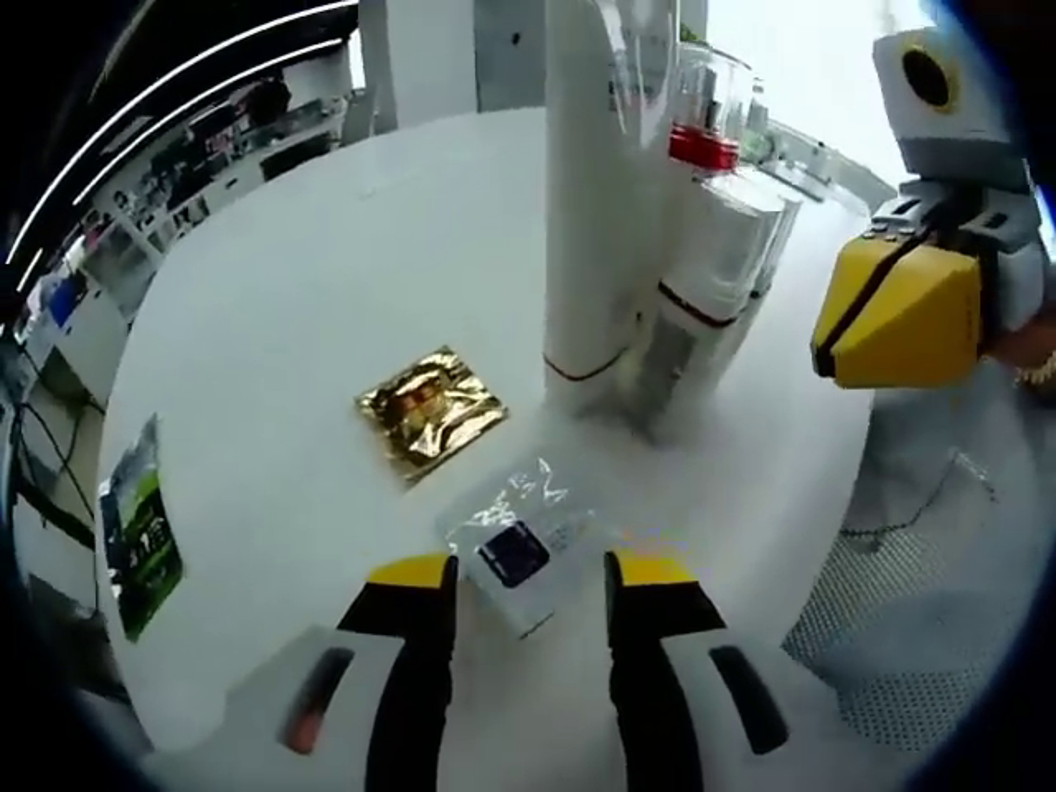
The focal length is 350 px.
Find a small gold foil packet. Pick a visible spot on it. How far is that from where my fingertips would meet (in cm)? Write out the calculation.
Where the fingertips would meet: pixel (527, 531), depth ≈ 12.4 cm
Small gold foil packet: pixel (434, 408), depth ≈ 17.6 cm
Ahead = object depth - fingertip depth = 17.6 - 12.4 = 5.2 cm
Right of the fingertips ≈ -4.9 cm
Down from the fingertips ≈ -4.4 cm
Straight-line distance = √(ahead² + right² + down²) = √(5.2² + (-4.9)² + (-4.4)²) = 8.4 cm
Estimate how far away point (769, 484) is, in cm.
15.0
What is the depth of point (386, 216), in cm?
32.6
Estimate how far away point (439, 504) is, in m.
0.147
